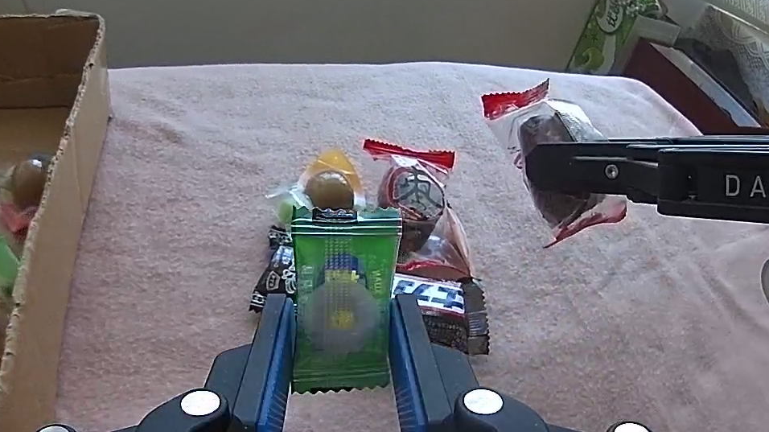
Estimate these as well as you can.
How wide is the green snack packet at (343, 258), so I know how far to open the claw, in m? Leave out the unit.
0.021

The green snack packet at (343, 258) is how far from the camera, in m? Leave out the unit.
0.109

